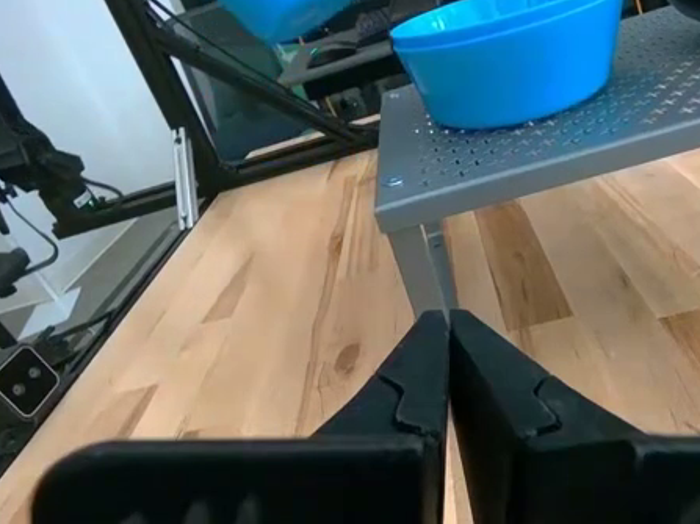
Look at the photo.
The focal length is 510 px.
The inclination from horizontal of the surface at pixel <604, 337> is 0°.
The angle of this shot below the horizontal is 28°.
